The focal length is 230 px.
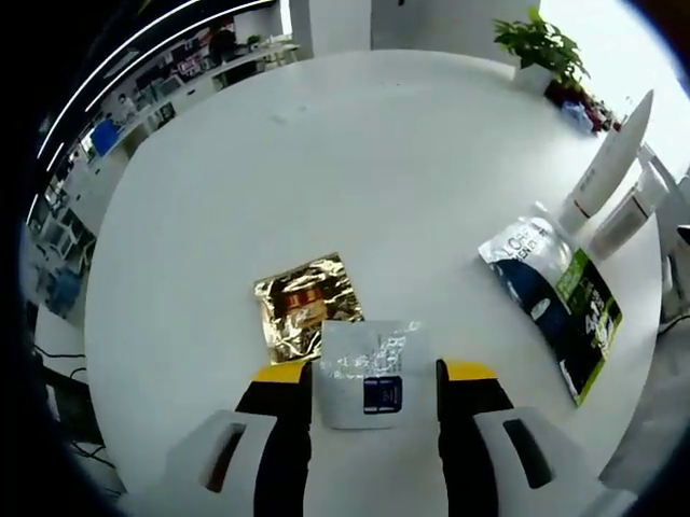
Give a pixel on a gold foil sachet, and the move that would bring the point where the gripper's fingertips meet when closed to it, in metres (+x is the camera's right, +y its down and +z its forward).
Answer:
(305, 316), offset (-0.036, -0.019, 0.012)

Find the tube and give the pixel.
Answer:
(607, 167)

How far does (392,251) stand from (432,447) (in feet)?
0.433

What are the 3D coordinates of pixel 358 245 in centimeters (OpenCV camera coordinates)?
(-0.7, -1.4, 16.1)

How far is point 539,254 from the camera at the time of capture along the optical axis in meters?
0.150

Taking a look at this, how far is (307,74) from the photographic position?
41.6 cm

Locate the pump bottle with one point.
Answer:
(631, 210)

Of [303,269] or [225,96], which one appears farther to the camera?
[225,96]

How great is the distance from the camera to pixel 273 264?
15.4cm

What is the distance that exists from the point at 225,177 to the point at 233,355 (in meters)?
0.196

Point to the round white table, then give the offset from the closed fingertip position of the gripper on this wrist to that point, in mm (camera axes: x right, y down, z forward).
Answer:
(356, 162), offset (-9, -151, 83)

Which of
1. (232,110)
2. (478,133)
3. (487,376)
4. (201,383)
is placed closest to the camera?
(487,376)

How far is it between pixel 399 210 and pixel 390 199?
13 mm

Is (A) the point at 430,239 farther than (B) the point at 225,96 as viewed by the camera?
No

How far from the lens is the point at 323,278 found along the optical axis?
5.86 inches

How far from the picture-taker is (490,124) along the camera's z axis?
0.875 feet

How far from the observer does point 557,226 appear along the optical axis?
168 mm

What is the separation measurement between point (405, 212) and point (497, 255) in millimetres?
79

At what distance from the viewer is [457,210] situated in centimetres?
17.6

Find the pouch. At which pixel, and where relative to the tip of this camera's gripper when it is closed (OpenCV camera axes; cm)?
(555, 296), offset (14.9, -2.6, 0.7)

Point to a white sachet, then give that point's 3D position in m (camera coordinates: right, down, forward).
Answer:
[367,355], at (-0.001, 0.053, 0.125)

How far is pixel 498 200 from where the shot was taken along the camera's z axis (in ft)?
0.600

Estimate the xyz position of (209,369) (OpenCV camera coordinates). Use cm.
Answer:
(-10.9, 7.2, 11.7)
